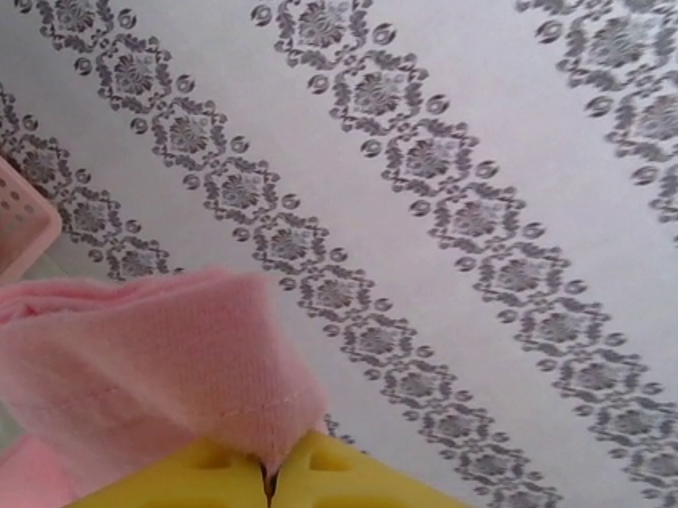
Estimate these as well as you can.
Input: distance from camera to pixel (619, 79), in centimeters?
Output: approximately 40.3 cm
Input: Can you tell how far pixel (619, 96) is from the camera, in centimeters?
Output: approximately 40.9 cm
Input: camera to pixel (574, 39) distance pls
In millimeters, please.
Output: approximately 393 mm
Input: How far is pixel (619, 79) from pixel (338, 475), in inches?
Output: approximately 15.4 in
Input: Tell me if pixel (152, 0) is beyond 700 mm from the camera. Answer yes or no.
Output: no
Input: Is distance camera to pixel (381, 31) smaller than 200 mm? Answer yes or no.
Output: no
